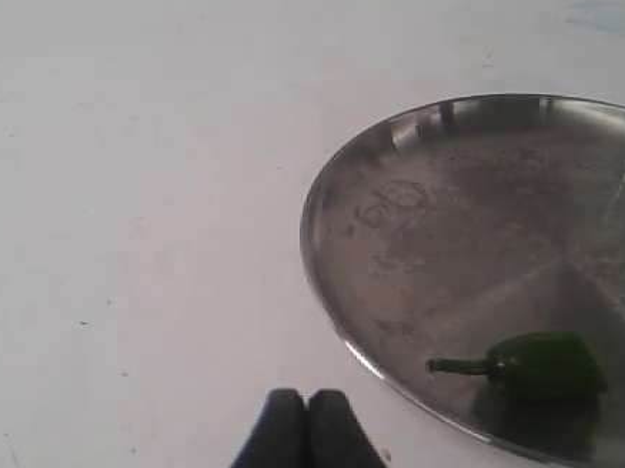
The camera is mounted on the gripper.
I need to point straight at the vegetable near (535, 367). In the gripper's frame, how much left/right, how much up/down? Right 8.8 cm; down 6.2 cm.
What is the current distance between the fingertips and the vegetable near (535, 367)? Approx. 17.2 cm.
